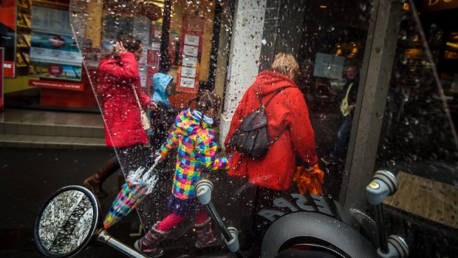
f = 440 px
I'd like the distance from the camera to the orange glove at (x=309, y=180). 2.74 metres
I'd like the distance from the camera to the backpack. 2.69 metres
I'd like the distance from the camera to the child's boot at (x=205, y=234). 3.21 metres
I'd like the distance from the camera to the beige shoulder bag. 3.44 metres
